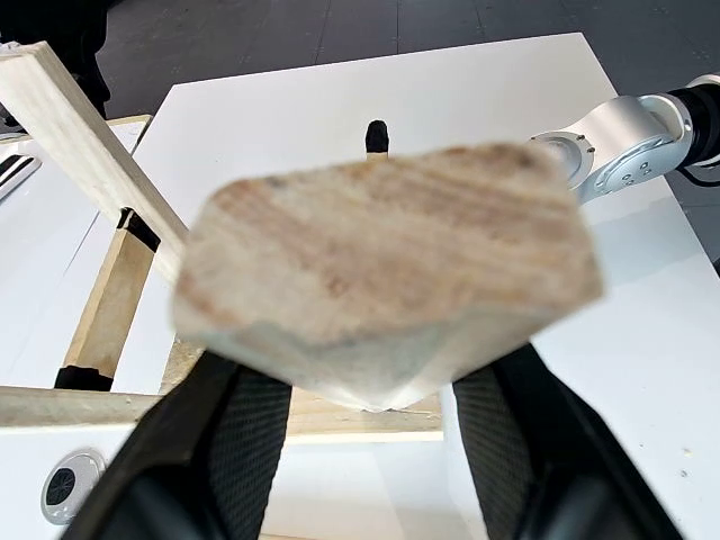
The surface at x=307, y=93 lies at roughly 52.5 cm from the camera.
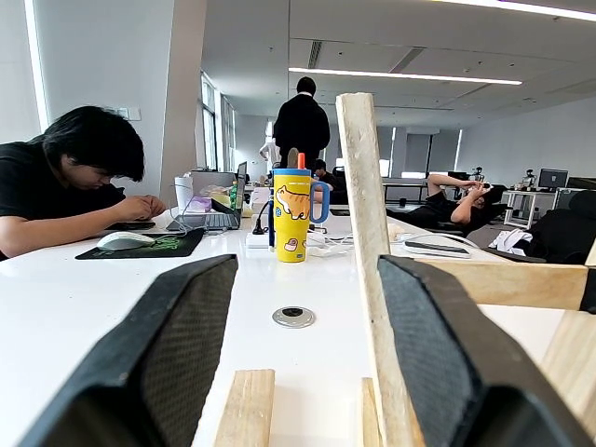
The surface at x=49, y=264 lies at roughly 56.5 cm from the camera.
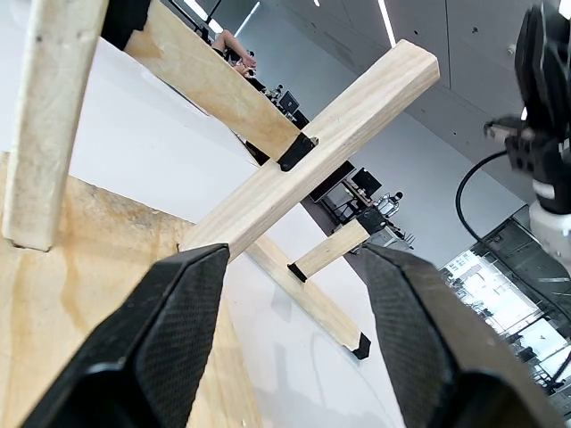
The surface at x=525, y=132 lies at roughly 19.9 cm from the camera.
